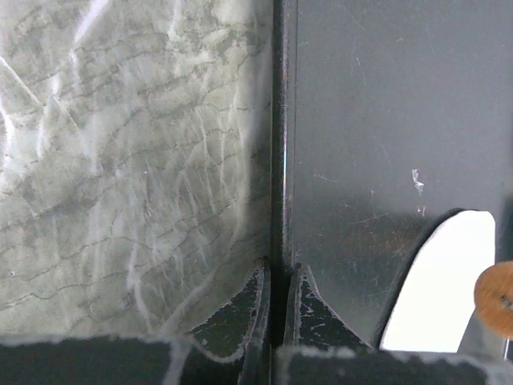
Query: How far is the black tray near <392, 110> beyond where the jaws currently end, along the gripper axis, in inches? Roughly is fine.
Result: about 3 inches
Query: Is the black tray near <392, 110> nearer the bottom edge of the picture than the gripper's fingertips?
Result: no
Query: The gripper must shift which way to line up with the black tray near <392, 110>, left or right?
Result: right
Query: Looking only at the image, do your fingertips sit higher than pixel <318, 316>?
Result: yes
